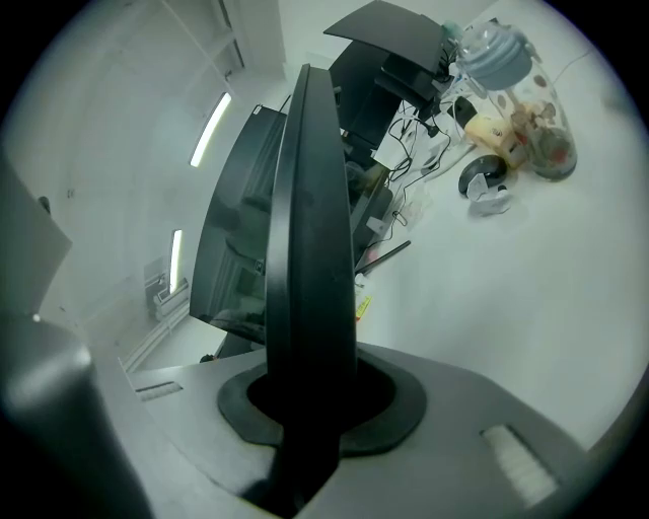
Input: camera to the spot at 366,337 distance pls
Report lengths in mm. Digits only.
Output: 340
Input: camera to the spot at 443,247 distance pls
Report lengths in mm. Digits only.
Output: 234
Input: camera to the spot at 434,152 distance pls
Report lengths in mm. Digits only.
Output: 313
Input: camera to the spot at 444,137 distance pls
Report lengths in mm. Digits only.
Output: 266
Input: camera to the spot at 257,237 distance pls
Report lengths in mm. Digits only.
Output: 350
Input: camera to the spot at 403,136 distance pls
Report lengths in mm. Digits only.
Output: 579
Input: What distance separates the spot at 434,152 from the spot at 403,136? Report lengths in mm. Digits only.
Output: 421
